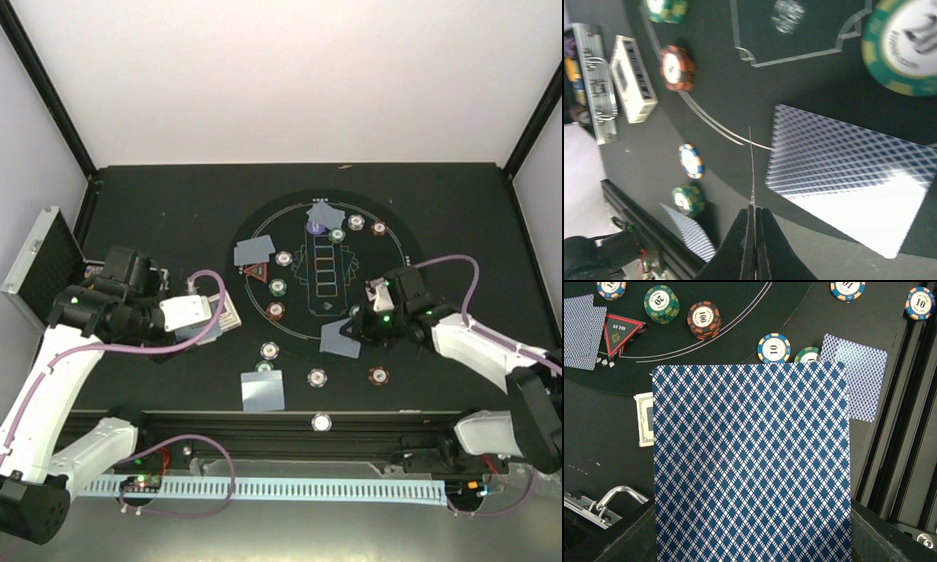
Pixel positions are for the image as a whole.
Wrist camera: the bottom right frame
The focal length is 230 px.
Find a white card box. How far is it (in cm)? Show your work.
Location: (645, 419)
Opposite edges: (643, 393), (648, 446)
Span in pixels = sqrt((648 - 643)**2 + (446 - 393)**2) = 53 px
Physical span ~ 6.4 cm
Distance from the camera = focal length * physical span / span in pixels = 230 * 6.4 / 53 = 27.8 cm
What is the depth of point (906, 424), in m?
0.259
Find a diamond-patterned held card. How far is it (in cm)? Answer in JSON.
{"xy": [750, 463], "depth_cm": 7.1}
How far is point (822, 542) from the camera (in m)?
0.070
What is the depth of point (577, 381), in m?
0.307
